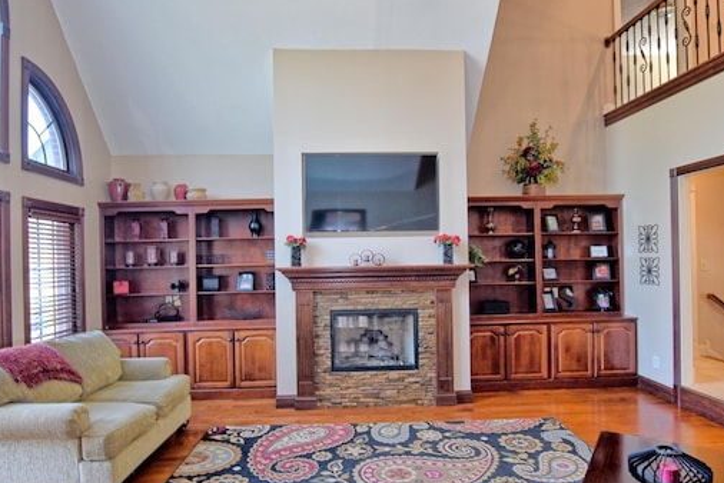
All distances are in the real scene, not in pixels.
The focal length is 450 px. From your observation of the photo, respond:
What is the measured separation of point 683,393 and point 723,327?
246 centimetres

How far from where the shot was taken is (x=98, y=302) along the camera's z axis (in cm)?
499

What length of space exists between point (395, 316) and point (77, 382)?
9.39ft

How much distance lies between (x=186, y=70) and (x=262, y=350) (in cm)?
315

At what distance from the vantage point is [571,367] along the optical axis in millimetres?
5144

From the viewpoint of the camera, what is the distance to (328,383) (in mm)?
4572

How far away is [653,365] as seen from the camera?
4.95 metres

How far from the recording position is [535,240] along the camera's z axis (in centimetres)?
541

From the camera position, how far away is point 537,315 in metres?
5.28

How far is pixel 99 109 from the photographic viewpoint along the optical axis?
16.9ft

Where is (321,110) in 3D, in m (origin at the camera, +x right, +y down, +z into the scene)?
(-0.43, -1.35, 4.71)

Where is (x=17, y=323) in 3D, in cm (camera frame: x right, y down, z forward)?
(-288, 69, 371)

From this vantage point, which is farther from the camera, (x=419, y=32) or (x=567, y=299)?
(x=567, y=299)

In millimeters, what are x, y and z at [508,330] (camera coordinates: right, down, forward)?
(1656, 1017, 5088)

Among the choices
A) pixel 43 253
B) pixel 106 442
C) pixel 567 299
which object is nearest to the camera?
pixel 106 442

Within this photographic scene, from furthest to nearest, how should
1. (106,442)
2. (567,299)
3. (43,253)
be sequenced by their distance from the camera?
1. (567,299)
2. (43,253)
3. (106,442)

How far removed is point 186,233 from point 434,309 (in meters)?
3.07

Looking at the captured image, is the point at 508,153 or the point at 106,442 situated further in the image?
the point at 508,153

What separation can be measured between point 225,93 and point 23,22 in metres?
1.84

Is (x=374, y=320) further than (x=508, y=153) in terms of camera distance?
No

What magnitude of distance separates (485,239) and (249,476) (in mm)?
3846

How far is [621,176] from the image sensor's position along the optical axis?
549 cm

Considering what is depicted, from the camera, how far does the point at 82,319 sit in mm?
4681
